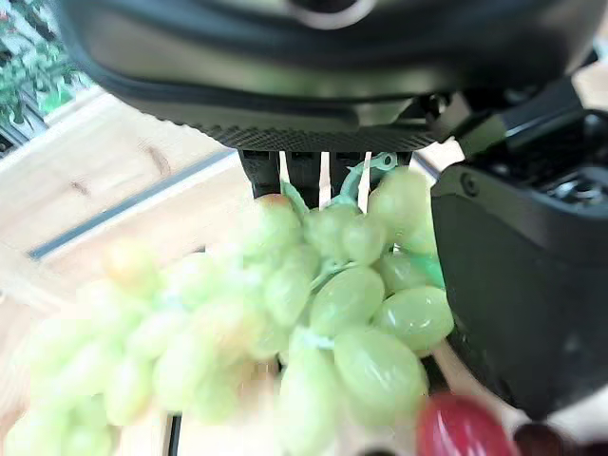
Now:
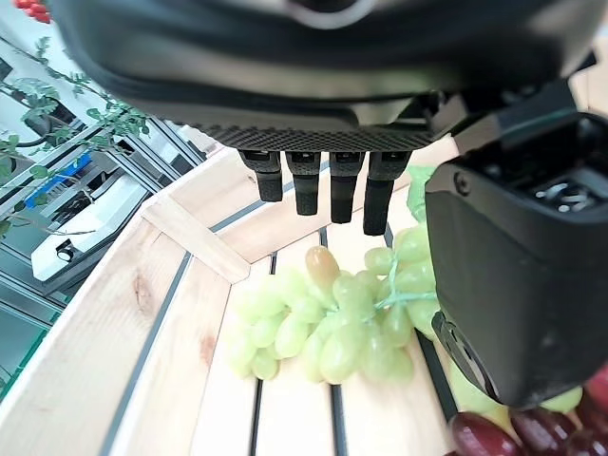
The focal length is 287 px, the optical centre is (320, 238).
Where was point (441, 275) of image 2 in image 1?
on the gripper
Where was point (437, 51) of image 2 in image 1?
on the gripper
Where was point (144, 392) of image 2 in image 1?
out of view
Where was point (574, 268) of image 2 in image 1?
on the gripper
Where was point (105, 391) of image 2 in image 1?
out of view
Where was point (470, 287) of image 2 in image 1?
on the gripper
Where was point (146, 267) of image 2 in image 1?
out of view
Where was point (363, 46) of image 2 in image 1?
on the gripper
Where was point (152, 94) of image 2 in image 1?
on the gripper
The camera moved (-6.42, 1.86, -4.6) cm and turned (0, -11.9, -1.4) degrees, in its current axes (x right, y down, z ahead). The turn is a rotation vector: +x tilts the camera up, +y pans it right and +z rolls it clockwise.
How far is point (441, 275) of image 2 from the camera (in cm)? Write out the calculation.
In image 1: it moves with the camera, so can't triangulate
Depth by eye ≈ 8.6 cm
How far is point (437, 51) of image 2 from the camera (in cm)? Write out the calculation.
In image 1: it moves with the camera, so can't triangulate
Depth by eye ≈ 4.6 cm
